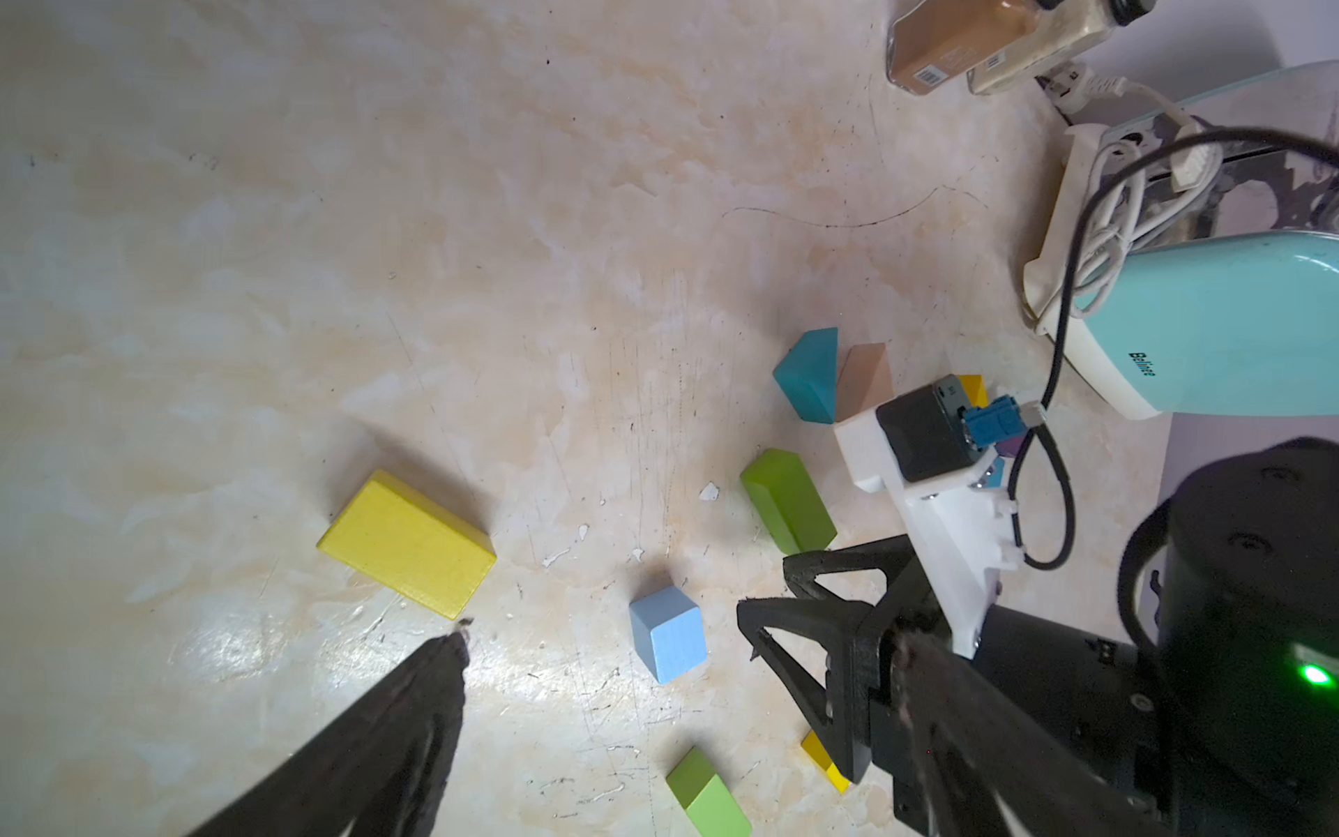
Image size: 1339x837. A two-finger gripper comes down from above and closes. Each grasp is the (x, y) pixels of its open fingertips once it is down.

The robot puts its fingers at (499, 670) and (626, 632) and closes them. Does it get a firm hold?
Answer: No

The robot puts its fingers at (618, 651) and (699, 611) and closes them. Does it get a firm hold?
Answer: Yes

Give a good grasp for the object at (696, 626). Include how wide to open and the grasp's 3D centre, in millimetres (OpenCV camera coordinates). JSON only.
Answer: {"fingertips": [[610, 634], [704, 614]], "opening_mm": 60, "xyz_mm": [-7, 118, 265]}

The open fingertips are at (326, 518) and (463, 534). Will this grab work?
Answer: No

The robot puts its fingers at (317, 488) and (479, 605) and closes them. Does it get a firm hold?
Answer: Yes

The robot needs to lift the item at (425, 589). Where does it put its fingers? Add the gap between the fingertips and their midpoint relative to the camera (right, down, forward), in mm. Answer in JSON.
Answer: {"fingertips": [[373, 592], [455, 483]], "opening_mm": 52, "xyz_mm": [-114, 56, 207]}

